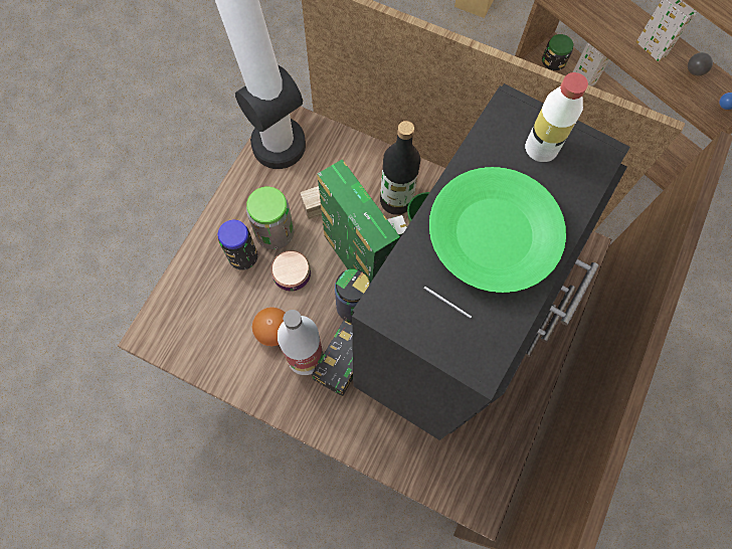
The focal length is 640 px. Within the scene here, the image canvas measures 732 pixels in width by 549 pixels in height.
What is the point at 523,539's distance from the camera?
1.10 m

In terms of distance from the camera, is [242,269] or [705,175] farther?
[242,269]

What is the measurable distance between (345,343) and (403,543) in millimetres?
795

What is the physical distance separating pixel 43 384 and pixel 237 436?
2.008 ft

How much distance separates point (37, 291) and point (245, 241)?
107.6 centimetres

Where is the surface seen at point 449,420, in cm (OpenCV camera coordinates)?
(13.9, 24.2, 107.0)

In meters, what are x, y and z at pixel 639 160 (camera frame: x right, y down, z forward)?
(0.616, -0.257, 1.455)

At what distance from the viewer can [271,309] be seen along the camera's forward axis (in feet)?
4.35

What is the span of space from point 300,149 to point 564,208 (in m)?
0.75

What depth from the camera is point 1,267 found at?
6.722 feet

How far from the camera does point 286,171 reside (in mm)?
1504

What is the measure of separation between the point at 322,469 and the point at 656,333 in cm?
117.4

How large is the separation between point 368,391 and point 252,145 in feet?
2.06

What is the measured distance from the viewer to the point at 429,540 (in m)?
1.80

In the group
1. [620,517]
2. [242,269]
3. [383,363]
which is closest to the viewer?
[383,363]

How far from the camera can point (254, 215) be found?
1304 millimetres

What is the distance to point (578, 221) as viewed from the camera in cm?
89.4

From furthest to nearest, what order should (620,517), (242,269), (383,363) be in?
(620,517) → (242,269) → (383,363)

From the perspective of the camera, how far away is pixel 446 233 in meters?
0.87

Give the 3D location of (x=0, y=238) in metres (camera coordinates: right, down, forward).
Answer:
(-1.191, -0.117, 2.082)

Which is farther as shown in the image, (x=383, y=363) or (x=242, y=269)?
(x=242, y=269)

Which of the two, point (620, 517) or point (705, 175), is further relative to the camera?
point (620, 517)

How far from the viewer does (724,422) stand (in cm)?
192.2
